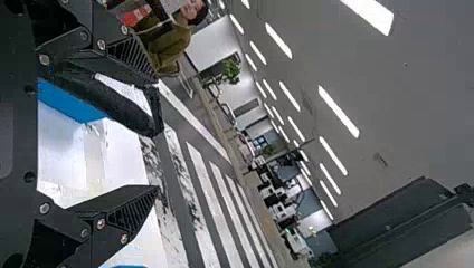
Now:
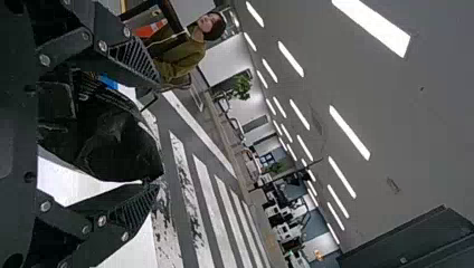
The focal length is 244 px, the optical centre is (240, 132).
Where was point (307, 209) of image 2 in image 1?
[301, 188]
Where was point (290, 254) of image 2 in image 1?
[286, 231]
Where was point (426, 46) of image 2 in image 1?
[409, 23]
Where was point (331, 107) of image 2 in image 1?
[320, 88]
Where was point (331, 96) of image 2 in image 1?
[319, 78]
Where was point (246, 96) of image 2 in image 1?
[236, 80]
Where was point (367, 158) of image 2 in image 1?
[356, 136]
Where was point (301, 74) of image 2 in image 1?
[289, 56]
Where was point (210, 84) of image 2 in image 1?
[198, 69]
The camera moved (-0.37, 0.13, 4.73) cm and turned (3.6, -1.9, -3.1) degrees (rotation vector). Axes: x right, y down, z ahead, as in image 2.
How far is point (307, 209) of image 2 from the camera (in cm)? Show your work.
Same point in image 1: (301, 188)
Lens distortion: small
Corrected for the turn = (301, 188) rotated by (-3.6, 1.9, 3.1) degrees = (307, 209)
Parallax in x = 307 - 307 = 0 px, too small to triangulate
Estimated depth: about 932.6 cm
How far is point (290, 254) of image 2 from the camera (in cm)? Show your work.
Same point in image 1: (286, 231)
Lens distortion: small
Corrected for the turn = (286, 231) rotated by (-3.6, 1.9, 3.1) degrees = (290, 253)
Parallax in y = 253 - 254 = -1 px, too small to triangulate
Estimated depth: about 801.0 cm
